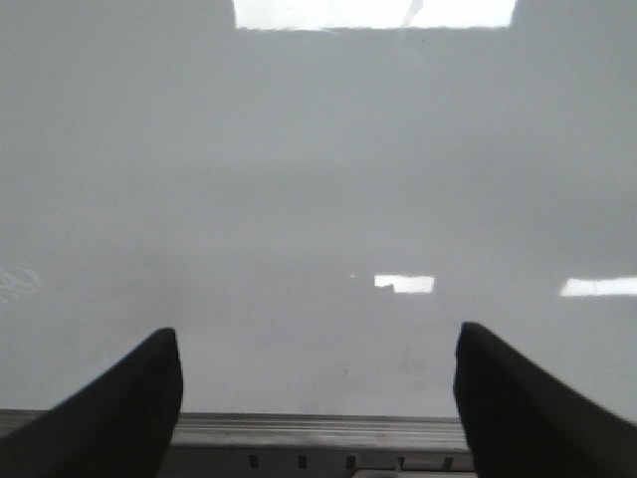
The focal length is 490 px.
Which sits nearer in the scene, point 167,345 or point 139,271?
point 167,345

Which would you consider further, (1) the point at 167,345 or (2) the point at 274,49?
(2) the point at 274,49

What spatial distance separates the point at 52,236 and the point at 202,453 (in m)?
0.157

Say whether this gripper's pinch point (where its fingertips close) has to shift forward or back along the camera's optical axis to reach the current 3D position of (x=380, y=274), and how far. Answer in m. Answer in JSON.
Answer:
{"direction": "forward", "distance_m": 0.174}

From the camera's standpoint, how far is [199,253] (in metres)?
0.292

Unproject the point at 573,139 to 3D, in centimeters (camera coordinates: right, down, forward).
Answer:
(14.6, -5.1, 28.5)

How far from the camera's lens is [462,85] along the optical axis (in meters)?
0.284

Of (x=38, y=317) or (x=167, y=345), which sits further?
(x=38, y=317)

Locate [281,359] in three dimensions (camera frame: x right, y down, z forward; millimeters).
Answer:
(-25, 79, 294)

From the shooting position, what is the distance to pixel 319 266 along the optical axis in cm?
29.2

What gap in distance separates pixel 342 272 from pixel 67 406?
21.9cm

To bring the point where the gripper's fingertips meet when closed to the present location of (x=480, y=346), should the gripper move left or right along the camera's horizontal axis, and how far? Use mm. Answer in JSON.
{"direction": "right", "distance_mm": 32}

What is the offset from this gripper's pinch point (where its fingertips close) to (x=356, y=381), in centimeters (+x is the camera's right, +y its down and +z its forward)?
(2.0, 6.0, 17.7)

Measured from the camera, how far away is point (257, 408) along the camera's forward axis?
0.967 ft

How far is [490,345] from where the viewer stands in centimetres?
10.2

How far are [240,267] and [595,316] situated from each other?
21.3cm

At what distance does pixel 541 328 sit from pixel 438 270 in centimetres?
7.0

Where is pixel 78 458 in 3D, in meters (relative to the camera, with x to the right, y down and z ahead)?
(-0.034, 0.032, 0.068)

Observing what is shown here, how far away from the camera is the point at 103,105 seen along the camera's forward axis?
28.9 centimetres

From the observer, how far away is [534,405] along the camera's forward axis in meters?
0.081

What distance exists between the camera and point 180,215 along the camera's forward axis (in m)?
0.291

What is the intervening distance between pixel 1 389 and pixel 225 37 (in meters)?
0.250

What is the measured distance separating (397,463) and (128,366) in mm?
239

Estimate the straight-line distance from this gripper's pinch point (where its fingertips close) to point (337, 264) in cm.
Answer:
17.5

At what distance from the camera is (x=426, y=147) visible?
0.942 feet
